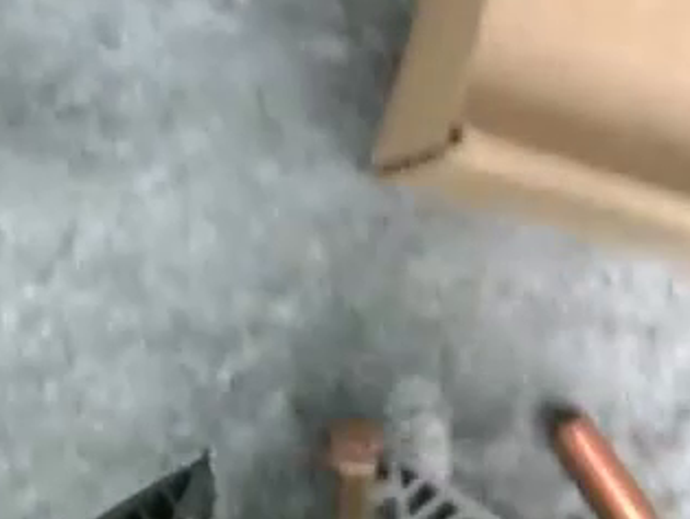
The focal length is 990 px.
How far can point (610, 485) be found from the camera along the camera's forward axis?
20.6 centimetres

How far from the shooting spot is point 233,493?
196mm

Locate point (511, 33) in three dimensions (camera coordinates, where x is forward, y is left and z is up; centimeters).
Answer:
(20.6, -3.3, 4.4)

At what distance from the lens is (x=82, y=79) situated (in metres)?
0.191

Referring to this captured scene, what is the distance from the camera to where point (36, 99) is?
0.620 feet

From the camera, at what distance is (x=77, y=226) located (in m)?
0.190

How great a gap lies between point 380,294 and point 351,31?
0.171 feet

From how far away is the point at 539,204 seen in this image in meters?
0.181

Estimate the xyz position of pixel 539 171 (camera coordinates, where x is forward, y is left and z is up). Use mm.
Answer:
(156, -29, 13)

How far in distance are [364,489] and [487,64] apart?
0.088m

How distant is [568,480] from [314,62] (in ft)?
0.331

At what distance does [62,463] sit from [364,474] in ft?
0.197

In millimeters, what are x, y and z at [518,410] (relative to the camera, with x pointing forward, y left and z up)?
(208, -36, -31)

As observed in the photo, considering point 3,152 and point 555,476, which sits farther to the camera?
point 555,476

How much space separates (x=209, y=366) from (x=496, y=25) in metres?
0.089

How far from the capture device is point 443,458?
20.4 centimetres

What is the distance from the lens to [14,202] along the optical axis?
0.188 metres

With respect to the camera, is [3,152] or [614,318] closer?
[3,152]

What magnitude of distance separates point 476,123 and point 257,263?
0.170 feet

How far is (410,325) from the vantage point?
0.665 ft
